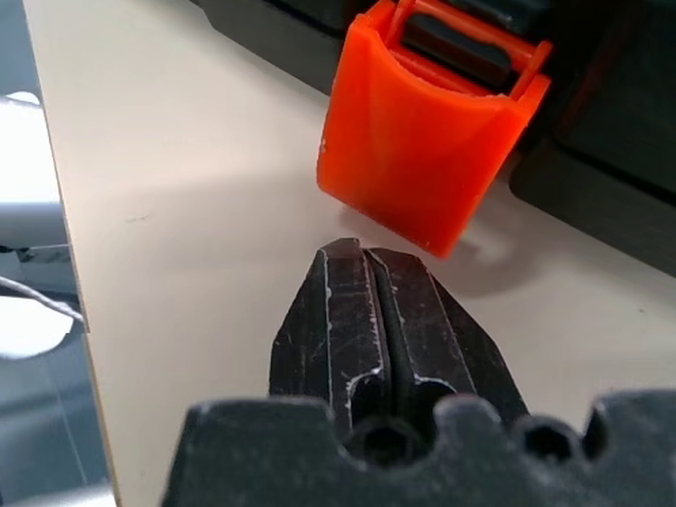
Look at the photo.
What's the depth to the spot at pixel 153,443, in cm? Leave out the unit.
10.7
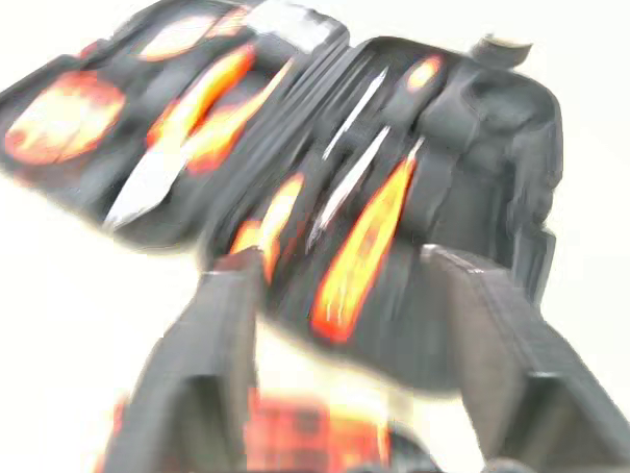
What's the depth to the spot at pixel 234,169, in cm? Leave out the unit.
20.8
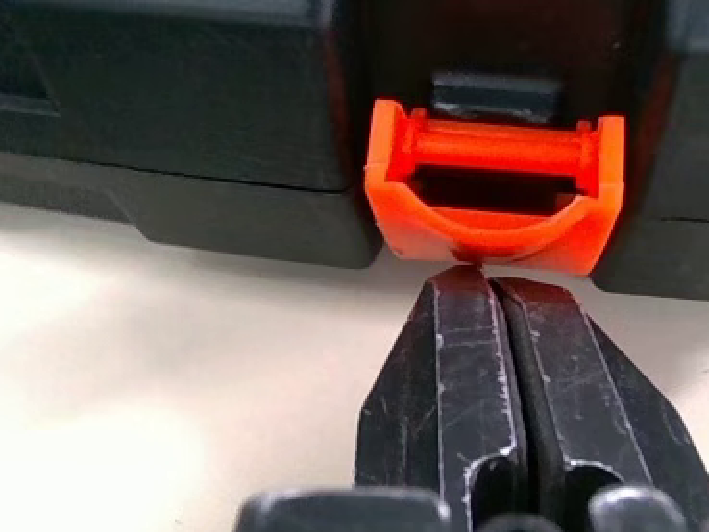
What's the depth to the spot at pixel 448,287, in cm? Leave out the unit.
8.8
